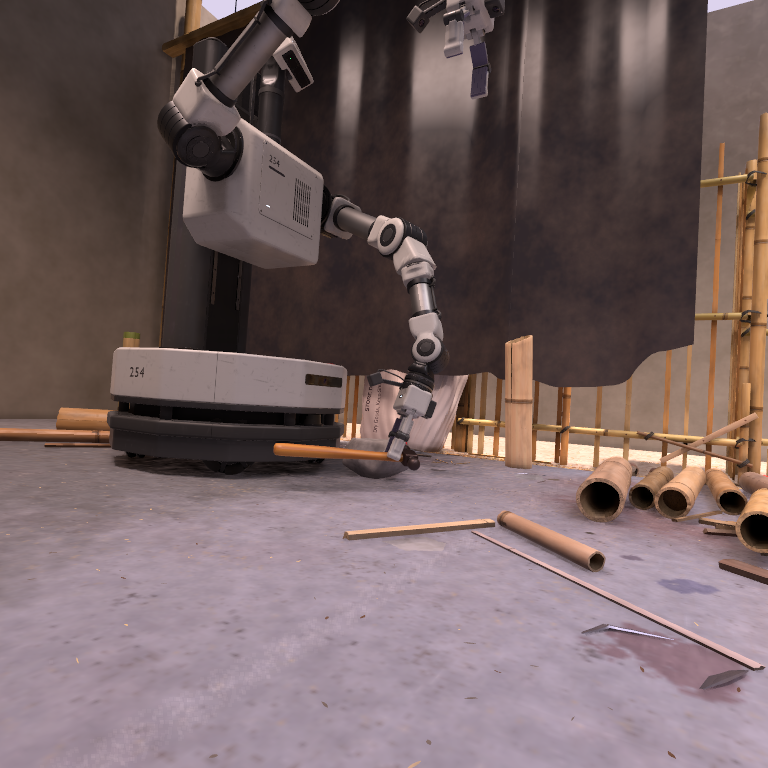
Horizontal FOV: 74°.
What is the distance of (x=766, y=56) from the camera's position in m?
2.58

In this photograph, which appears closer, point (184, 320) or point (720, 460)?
point (184, 320)

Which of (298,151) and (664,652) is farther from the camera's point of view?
(298,151)

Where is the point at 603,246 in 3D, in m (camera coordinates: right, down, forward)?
(0.690, -0.432, 1.607)

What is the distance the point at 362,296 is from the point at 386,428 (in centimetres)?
53.3

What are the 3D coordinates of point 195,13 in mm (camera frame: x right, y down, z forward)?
(-1006, -1977, 2728)

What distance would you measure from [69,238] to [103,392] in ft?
2.38

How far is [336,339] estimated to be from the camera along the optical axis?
2076 millimetres

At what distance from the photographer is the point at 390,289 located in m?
1.95

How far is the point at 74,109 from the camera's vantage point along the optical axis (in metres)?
2.32

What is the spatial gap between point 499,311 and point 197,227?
0.99 metres

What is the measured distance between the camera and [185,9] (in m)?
2.74

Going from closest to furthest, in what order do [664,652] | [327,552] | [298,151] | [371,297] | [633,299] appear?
1. [664,652]
2. [327,552]
3. [633,299]
4. [371,297]
5. [298,151]

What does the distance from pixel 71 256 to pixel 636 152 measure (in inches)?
92.01

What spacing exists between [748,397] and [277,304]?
1.76 meters

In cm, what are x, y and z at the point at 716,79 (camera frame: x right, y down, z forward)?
(174.5, -159.9, 268.3)

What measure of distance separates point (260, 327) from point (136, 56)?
158.6 cm

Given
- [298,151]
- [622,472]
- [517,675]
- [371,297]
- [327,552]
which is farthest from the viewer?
[298,151]

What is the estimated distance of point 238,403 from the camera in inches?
40.34

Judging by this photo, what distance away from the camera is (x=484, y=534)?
0.71 m

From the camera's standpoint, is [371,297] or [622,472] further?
[371,297]

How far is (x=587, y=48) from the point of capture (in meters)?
1.67

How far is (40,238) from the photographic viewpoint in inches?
87.37
